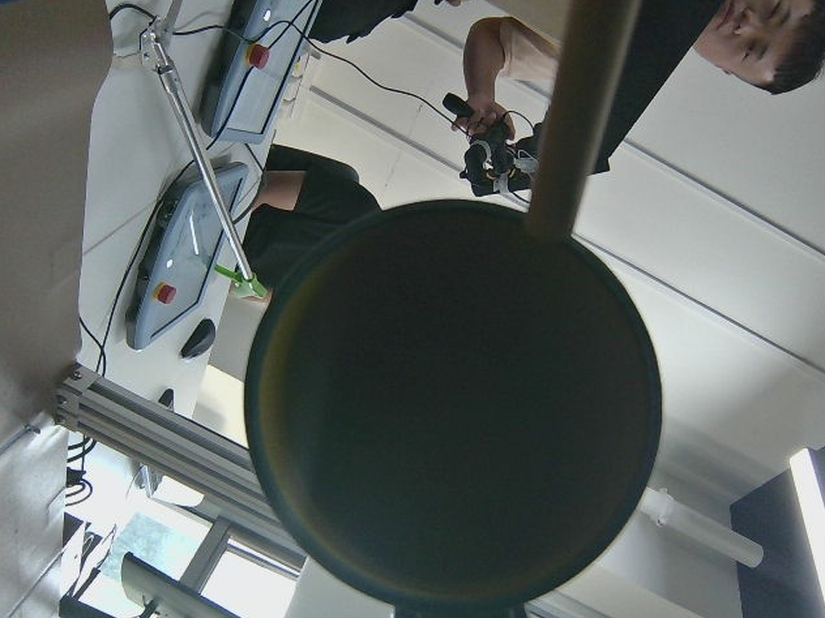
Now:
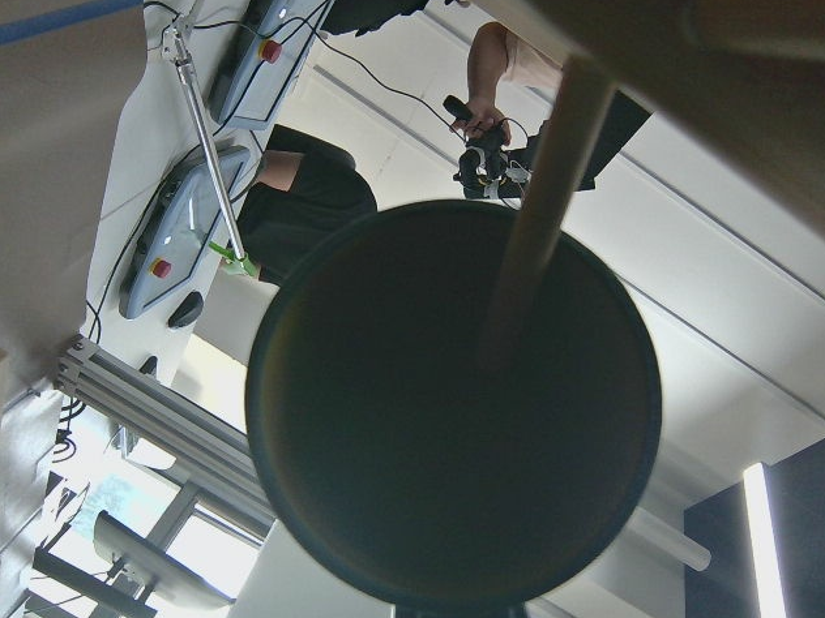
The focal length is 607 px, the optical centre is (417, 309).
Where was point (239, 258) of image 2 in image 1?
[247, 279]
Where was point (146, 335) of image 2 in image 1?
[159, 367]
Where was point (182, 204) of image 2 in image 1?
[181, 224]
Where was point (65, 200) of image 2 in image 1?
[40, 210]
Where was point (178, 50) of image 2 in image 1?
[158, 56]
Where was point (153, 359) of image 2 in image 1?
[169, 391]
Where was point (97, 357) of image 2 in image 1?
[98, 387]
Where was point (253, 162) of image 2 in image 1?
[254, 180]
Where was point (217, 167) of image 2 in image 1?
[214, 184]
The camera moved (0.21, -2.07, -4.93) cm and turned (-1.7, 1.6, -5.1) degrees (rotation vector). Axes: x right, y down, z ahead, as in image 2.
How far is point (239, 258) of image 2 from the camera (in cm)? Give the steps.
Match in image 1: (247, 279)
Lens distortion: small
Without the rotation = (247, 279) rotated by (1.7, -1.6, 5.1) degrees = (232, 245)
Shift in y = 245 - 258 = -13 px
Pixels from centre = 245 - 309 = -64 px
Depth = (focal length · move down - pixels from centre · move ahead) / shift = (607 · (-2.07) - (-64) · (-4.93)) / (-13) = (-1256.49 - 315.52) / (-13) = -1572.01 / (-13) = 120.9 cm
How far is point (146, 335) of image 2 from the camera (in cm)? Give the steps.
Match in image 1: (159, 367)
Lens distortion: small
Without the rotation = (159, 367) rotated by (1.7, -1.6, 5.1) degrees = (136, 325)
Shift in x = 136 - 146 = -10 px
Pixels from centre = 136 - 417 = -281 px
Depth = (focal length · move right - pixels from centre · move ahead) / shift = (607 · 0.21 - (-281) · (-4.93)) / (-10) = (127.47 - 1385.33) / (-10) = -1257.86 / (-10) = 125.8 cm
